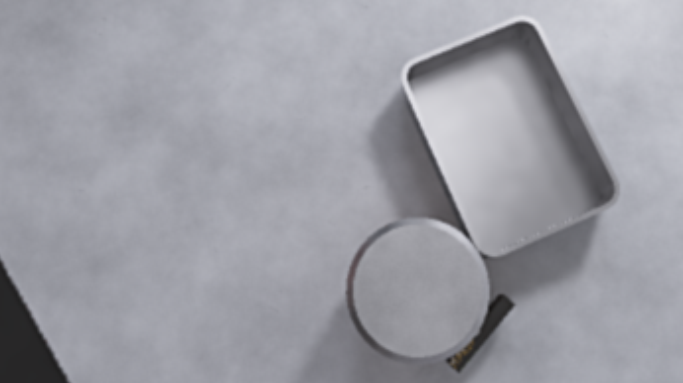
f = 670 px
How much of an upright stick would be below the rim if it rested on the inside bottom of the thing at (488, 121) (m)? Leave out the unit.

0.033

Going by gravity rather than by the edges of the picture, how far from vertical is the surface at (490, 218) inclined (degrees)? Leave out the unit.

90

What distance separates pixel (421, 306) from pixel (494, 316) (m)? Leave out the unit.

0.096

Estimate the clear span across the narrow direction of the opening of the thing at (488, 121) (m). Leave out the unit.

0.094

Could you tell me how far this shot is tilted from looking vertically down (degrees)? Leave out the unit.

9

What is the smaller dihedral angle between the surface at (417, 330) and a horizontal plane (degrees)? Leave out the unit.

0

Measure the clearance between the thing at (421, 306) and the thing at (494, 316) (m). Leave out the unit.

0.007

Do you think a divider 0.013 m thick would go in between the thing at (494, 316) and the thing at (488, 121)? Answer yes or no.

Yes

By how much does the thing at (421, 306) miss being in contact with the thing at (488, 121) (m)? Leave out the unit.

0.009

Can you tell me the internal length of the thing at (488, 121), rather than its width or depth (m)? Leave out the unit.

0.133

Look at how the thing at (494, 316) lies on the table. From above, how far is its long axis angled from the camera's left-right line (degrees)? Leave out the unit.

47

